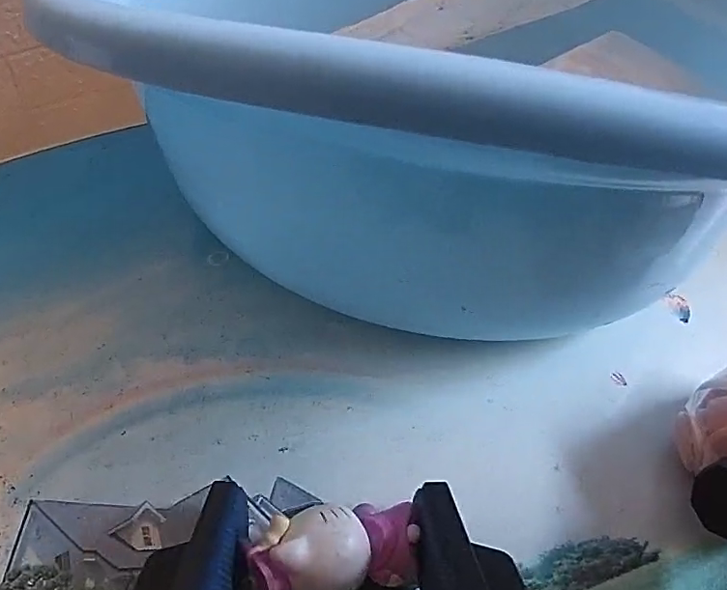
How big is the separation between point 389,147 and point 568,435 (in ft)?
0.307

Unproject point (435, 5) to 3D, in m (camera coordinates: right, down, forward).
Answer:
(0.021, -0.081, 0.151)

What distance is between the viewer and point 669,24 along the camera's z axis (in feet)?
0.694

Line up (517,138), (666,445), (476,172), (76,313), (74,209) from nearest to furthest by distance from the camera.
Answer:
(517,138) < (476,172) < (666,445) < (76,313) < (74,209)

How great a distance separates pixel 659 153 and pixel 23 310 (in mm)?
177

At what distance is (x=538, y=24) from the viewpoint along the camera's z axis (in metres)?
0.254

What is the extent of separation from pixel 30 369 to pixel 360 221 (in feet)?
0.352

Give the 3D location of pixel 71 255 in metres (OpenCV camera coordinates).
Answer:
(-0.099, -0.015, 0.185)

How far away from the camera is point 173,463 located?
0.135 metres

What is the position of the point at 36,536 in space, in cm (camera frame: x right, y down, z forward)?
(-7.8, 5.6, 11.7)

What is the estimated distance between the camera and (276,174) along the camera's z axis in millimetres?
116

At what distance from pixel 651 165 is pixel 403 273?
67 mm

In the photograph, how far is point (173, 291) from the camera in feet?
0.574

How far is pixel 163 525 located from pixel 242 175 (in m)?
0.081

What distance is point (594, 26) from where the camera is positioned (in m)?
0.239

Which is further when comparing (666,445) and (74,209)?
(74,209)

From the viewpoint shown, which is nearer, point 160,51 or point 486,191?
point 160,51

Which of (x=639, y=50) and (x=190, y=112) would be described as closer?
(x=190, y=112)

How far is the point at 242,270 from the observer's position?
182mm

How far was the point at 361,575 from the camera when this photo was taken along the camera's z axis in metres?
0.107

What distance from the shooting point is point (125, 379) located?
151 millimetres

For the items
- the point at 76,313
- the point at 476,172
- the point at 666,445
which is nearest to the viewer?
the point at 476,172

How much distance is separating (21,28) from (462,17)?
588mm
